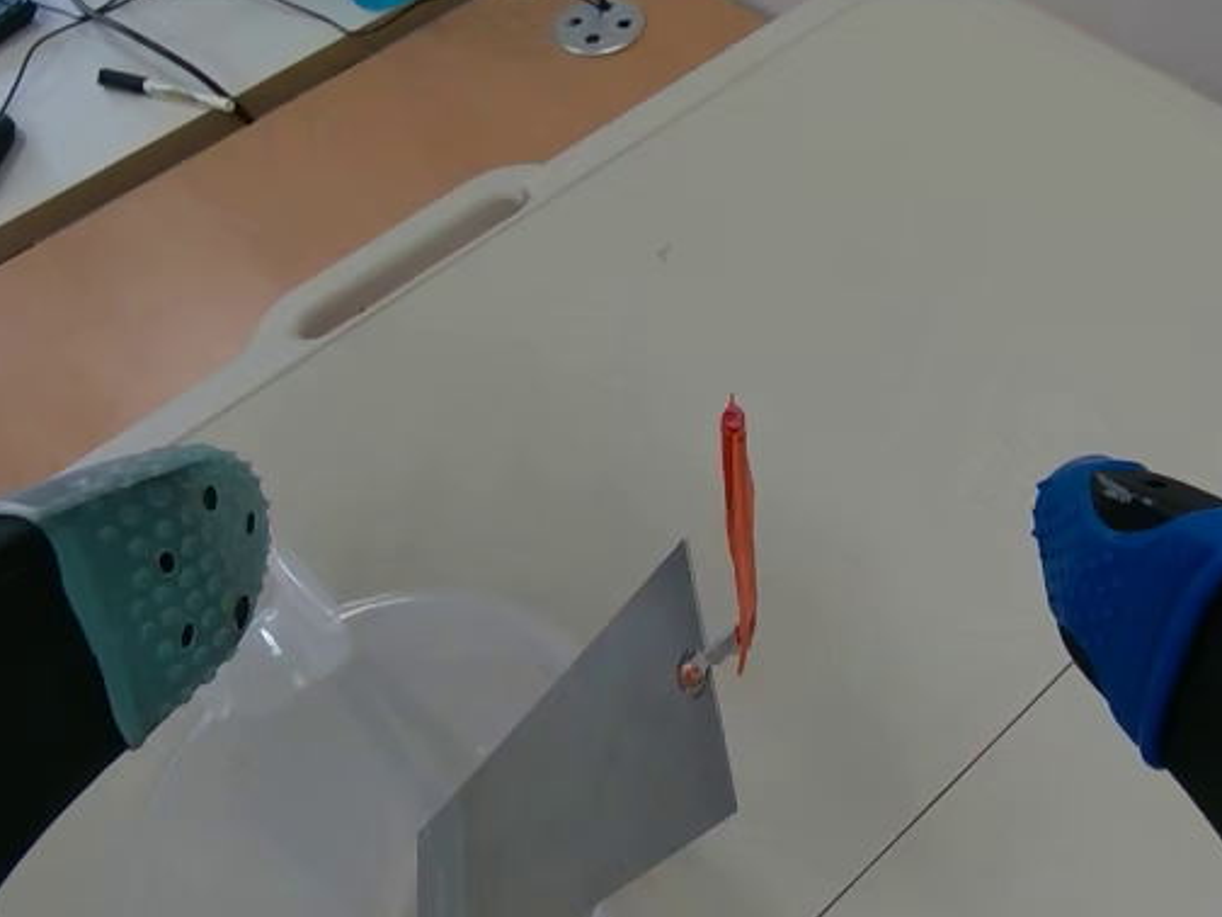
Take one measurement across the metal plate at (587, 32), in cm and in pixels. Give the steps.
Physical span ≈ 7.4 cm
Edges: (556, 26), (643, 26)
Span in the image = 643 - 556 = 87 px
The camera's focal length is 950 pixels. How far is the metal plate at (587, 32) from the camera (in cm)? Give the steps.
Depth = focal length * physical span / span in the image = 950 * 7.4 / 87 = 80.8 cm
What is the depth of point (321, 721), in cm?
20.7
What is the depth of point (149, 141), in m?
0.733
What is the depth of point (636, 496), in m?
0.302
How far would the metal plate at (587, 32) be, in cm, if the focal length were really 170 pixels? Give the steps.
Depth = focal length * physical span / span in the image = 170 * 7.4 / 87 = 14.5 cm
